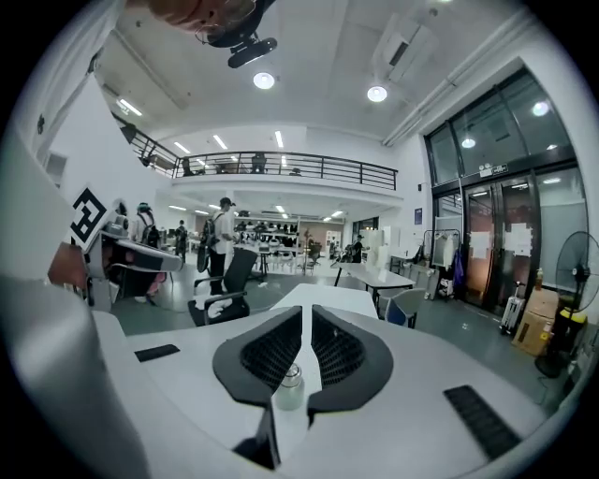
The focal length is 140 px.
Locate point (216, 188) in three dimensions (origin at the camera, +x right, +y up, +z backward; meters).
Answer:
(-2.833, 1.565, -3.921)

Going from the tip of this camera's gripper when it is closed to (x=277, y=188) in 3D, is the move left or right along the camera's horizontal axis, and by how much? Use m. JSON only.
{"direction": "left", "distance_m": 0.840}

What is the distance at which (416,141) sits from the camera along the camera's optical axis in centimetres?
306.2

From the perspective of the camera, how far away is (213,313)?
1008 millimetres

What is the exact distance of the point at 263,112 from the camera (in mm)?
3203

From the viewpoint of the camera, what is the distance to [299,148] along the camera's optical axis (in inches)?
155.69

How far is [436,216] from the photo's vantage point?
9.560 feet

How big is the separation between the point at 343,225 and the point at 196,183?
5.36 meters

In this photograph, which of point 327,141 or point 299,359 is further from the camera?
point 327,141

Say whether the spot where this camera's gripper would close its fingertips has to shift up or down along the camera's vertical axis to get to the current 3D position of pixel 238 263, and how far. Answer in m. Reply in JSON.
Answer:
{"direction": "down", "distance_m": 0.217}

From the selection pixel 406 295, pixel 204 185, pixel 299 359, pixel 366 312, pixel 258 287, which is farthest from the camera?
pixel 204 185

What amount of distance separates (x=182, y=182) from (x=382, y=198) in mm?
6715

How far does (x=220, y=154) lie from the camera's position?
3871 millimetres

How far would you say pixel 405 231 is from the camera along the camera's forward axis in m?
3.87

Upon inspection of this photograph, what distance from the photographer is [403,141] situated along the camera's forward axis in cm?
361.3

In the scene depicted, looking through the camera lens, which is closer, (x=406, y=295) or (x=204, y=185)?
(x=406, y=295)

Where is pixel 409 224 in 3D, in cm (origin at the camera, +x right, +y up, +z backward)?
(311.7, 41.4, -370.8)

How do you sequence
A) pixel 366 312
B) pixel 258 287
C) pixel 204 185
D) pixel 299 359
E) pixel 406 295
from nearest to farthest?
pixel 299 359, pixel 366 312, pixel 406 295, pixel 258 287, pixel 204 185

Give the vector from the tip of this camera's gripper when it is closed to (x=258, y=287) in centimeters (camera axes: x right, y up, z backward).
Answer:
(-105.0, -106.7, -287.7)

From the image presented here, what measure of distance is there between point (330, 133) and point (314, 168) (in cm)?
147.8

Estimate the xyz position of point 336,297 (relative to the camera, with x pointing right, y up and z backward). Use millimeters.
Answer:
(224, -443, -981)

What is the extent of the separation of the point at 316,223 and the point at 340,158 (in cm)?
232.7

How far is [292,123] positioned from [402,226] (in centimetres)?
476.2

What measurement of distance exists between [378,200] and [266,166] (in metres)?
3.69

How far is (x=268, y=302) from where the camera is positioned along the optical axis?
2.37 m

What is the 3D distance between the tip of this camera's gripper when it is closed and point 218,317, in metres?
1.32

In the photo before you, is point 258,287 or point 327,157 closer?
point 258,287
